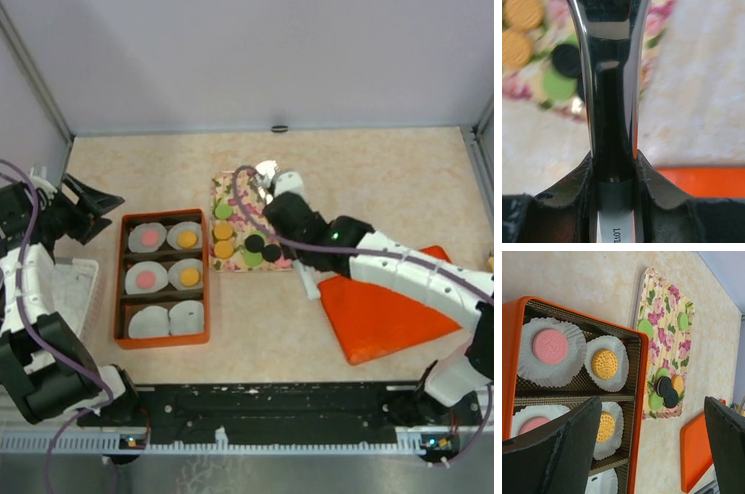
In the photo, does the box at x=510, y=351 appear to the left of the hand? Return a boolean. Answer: True
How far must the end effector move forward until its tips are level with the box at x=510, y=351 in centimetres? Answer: 6.8
